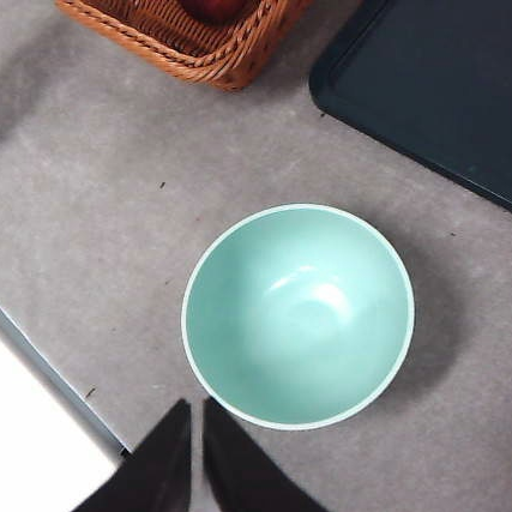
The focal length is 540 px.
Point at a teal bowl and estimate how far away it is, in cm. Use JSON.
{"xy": [297, 306], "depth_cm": 33.0}
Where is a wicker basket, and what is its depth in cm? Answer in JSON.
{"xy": [223, 56], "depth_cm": 33.3}
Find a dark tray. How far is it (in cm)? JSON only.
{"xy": [457, 84], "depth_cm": 33.6}
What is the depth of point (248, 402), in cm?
28.6
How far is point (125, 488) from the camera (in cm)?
8.3
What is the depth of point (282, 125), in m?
0.376
